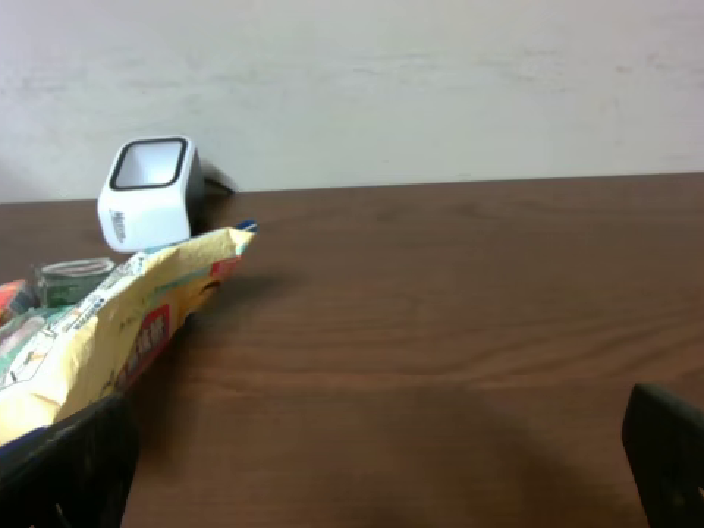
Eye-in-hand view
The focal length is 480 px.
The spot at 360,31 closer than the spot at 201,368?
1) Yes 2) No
2) No
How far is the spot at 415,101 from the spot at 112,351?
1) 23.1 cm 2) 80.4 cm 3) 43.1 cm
3) 43.1 cm
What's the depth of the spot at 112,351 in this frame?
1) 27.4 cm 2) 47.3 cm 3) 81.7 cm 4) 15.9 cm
1) 27.4 cm
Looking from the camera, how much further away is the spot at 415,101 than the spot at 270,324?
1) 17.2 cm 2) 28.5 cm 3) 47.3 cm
1) 17.2 cm
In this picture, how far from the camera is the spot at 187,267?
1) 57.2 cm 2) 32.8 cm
2) 32.8 cm
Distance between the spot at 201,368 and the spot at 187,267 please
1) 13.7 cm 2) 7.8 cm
2) 7.8 cm
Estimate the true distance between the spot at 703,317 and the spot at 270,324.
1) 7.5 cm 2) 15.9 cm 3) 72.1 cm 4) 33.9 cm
4) 33.9 cm
